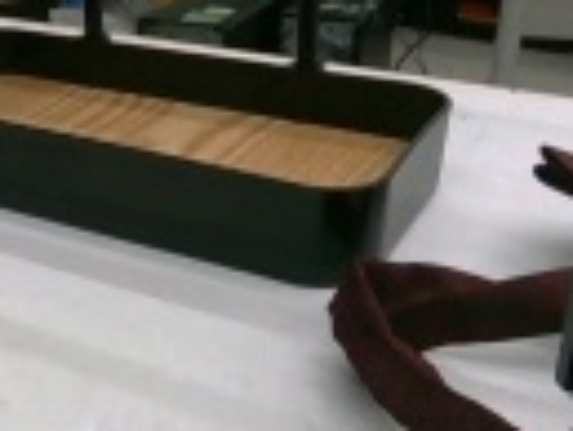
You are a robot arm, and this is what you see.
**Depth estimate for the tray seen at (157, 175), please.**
Roughly 10.9 inches.

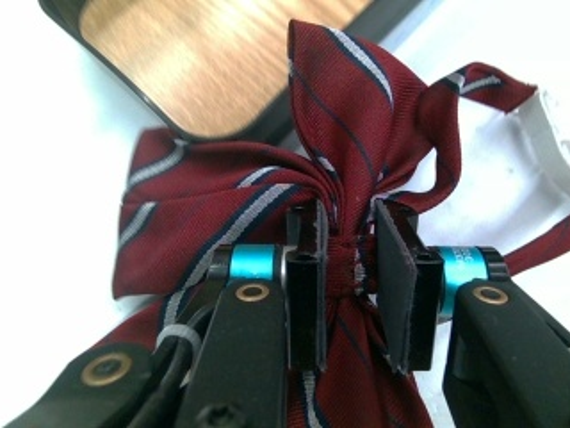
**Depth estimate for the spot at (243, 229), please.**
Roughly 4.0 inches.

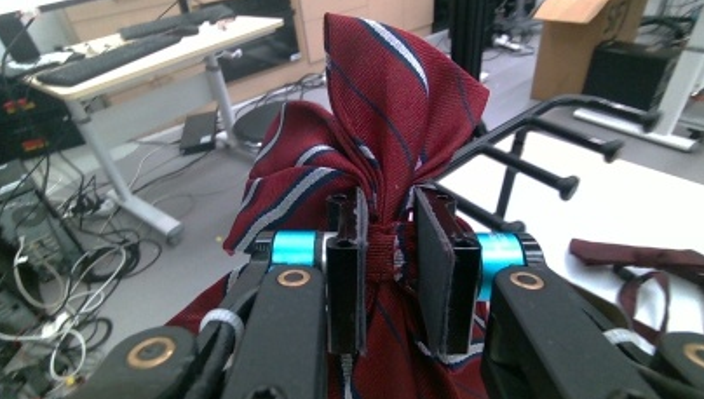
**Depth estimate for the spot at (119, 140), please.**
Roughly 59.6 inches.

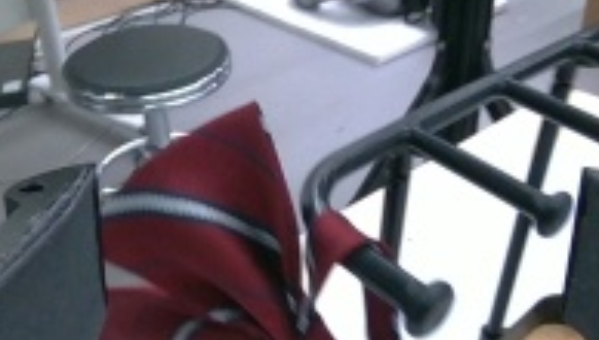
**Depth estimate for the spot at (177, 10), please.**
Roughly 105.3 inches.

